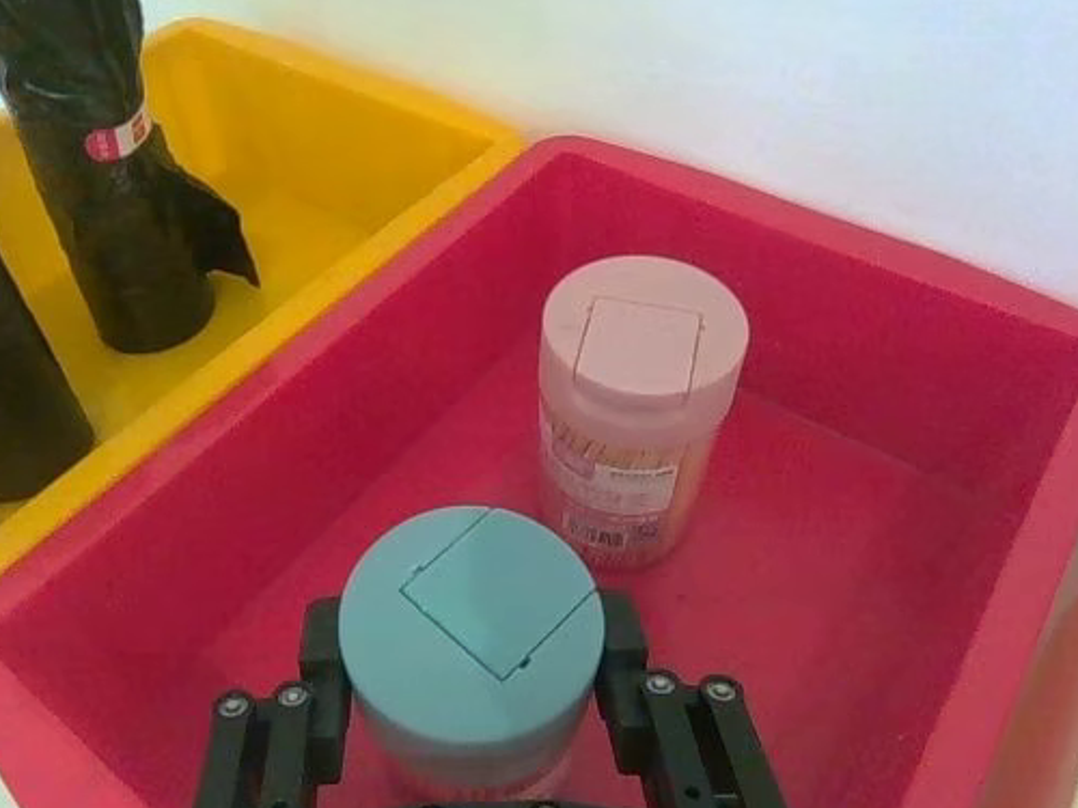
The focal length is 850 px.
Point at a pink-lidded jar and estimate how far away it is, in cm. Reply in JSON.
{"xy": [645, 337], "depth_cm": 20.1}
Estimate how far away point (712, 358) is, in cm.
19.6
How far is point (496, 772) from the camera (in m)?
0.149
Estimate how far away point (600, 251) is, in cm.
29.0
